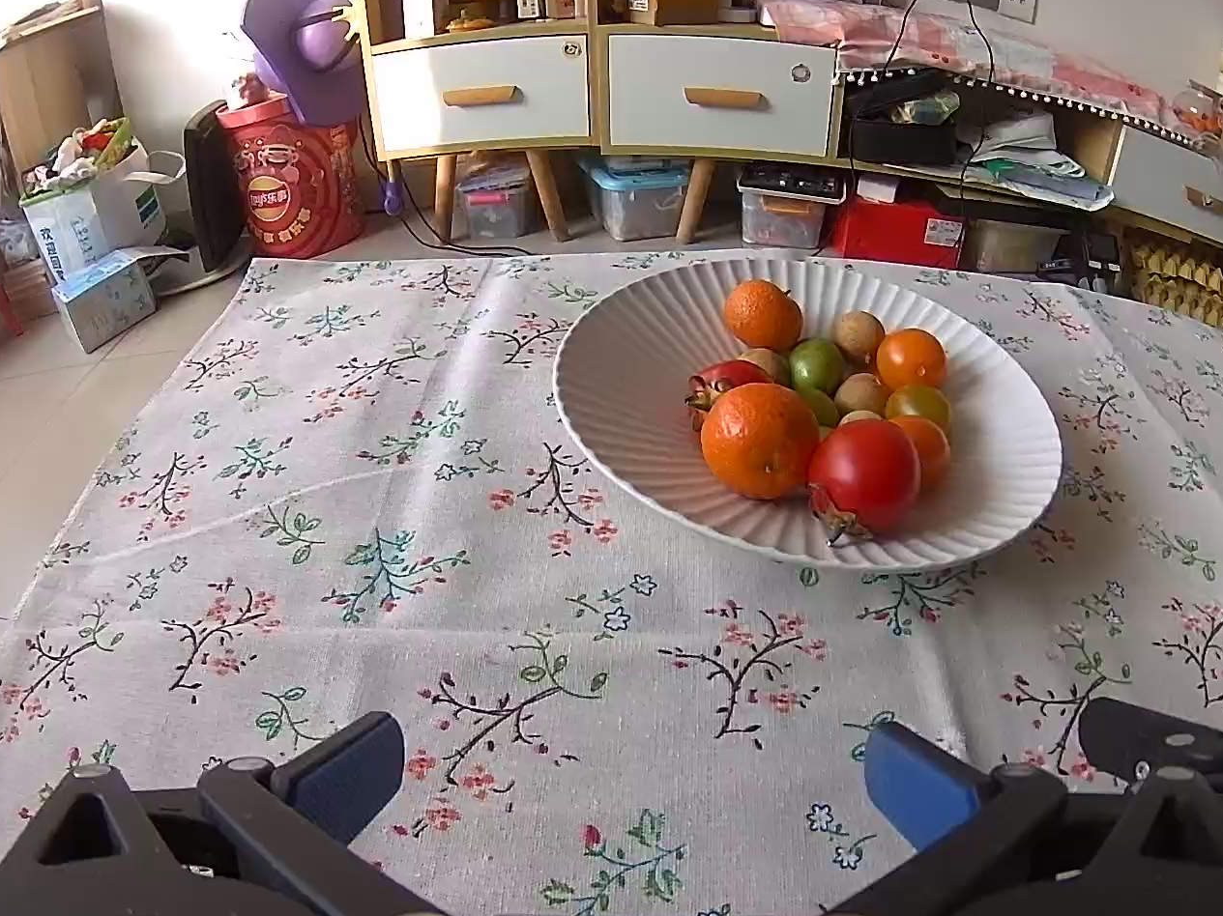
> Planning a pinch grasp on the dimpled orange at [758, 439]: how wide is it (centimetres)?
4
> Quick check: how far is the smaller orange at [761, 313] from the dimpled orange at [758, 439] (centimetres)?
9
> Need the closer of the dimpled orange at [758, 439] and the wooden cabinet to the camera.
dimpled orange
